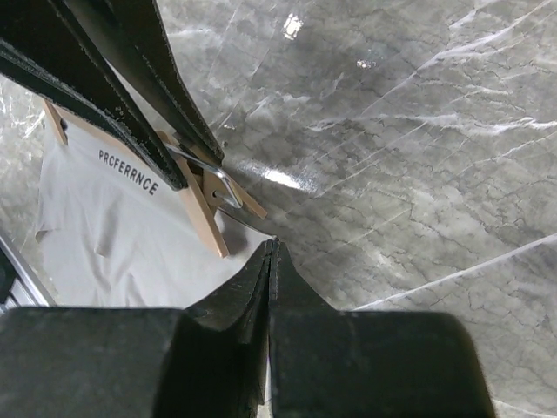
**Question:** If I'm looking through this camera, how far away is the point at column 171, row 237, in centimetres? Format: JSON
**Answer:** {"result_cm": 26.5}

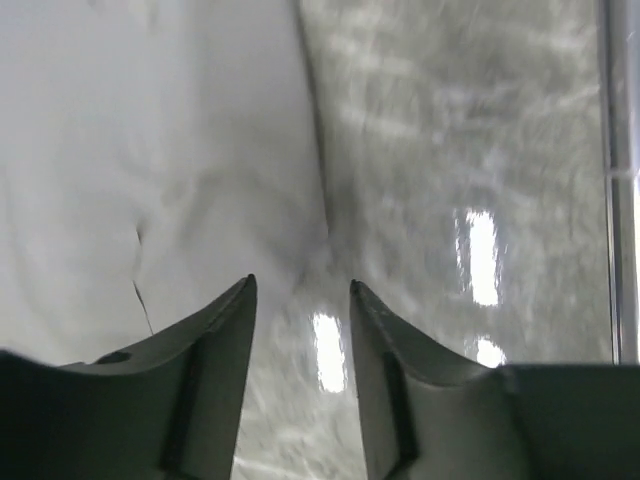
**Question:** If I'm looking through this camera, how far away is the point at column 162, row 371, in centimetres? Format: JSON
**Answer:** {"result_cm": 6.5}

